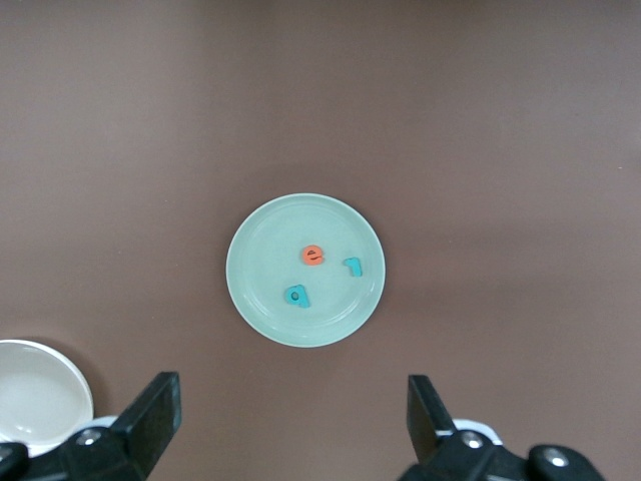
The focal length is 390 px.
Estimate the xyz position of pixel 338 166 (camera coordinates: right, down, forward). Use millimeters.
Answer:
(19, -94, 487)

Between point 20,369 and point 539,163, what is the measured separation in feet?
2.448

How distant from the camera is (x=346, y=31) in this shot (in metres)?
0.456

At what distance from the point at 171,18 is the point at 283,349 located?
438 millimetres

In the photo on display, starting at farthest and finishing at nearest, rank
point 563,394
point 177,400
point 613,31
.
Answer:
point 563,394
point 613,31
point 177,400

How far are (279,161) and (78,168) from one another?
258mm

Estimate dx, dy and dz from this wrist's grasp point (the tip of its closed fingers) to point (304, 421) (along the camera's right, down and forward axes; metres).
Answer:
(-0.015, 0.197, 0.390)

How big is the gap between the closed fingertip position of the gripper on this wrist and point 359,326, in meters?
0.348

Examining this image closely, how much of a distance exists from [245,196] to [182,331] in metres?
0.206

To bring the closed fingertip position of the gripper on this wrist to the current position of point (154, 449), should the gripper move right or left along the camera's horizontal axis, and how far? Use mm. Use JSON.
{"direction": "left", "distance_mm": 44}

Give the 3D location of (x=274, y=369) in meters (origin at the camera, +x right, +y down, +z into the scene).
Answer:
(-0.067, 0.177, 0.539)

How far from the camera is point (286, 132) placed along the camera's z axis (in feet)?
1.573

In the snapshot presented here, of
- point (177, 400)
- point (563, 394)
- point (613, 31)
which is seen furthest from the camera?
point (563, 394)

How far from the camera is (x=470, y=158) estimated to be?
0.483 meters

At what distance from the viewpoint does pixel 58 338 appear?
535 millimetres

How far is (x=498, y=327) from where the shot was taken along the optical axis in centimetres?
52.3

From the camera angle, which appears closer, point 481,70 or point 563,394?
point 481,70

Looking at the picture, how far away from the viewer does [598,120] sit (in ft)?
1.548

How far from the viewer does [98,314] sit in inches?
20.75

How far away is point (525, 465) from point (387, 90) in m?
0.442

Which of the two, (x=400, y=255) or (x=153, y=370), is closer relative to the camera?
(x=400, y=255)

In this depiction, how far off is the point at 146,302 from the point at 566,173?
1.876 feet

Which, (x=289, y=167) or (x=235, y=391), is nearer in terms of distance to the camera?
(x=289, y=167)

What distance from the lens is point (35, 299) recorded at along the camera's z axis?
1.719 feet

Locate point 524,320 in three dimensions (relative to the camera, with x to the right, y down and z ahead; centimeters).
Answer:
(27.2, 10.6, 52.1)

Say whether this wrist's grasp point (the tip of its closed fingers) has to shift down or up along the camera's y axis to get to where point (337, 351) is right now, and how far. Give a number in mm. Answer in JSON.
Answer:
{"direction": "down", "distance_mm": 90}

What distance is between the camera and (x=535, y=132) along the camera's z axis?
0.476 meters
